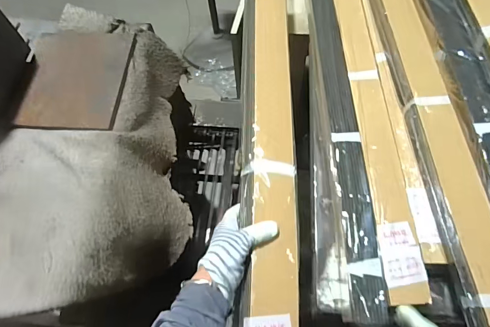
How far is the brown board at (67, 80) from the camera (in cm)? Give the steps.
Edge pixels: (14, 126), (134, 37)
Actual span ~ 26.0 cm
Apparent span = sqrt((134 - 14)**2 + (126 - 37)**2) = 149 px
Focal length ~ 350 px
Distance from the camera = focal length * actual span / apparent span = 350 * 26.0 / 149 = 61.1 cm
